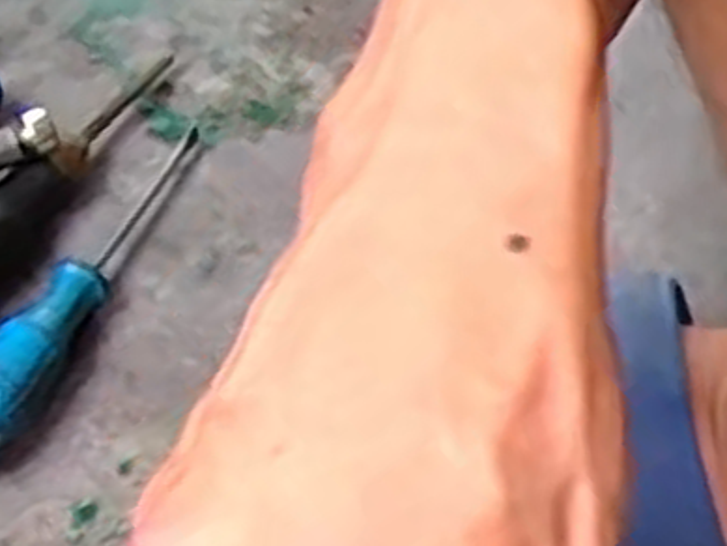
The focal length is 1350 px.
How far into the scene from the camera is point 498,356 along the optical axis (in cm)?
21.1

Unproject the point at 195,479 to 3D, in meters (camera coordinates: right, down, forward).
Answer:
(-0.027, 0.033, 0.213)

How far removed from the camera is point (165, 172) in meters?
0.553

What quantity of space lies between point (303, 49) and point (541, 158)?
0.421 m

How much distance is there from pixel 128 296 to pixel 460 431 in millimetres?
320

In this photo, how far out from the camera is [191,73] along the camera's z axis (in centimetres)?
60.9

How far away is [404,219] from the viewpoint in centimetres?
22.6

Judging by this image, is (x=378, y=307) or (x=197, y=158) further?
(x=197, y=158)

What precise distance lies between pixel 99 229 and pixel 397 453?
34.8 cm

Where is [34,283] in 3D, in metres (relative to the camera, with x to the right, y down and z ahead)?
(-0.121, 0.004, 0.489)

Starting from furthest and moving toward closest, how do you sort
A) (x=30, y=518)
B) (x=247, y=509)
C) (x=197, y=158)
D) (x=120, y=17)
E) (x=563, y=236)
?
1. (x=120, y=17)
2. (x=197, y=158)
3. (x=30, y=518)
4. (x=563, y=236)
5. (x=247, y=509)

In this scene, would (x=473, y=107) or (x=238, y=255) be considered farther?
(x=238, y=255)

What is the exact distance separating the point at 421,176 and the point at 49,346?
255mm

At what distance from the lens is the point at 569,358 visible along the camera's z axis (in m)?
0.216

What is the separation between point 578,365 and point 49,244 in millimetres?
335

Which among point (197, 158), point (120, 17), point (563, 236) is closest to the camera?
point (563, 236)

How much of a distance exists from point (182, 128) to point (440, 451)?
0.399 m

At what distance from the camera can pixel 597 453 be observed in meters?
0.216

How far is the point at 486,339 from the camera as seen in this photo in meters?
0.212

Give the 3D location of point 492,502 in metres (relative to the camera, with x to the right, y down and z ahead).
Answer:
(0.019, 0.033, 0.200)

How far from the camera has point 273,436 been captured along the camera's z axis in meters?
0.212

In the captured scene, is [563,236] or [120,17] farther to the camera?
[120,17]

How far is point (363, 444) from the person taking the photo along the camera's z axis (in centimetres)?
20.3
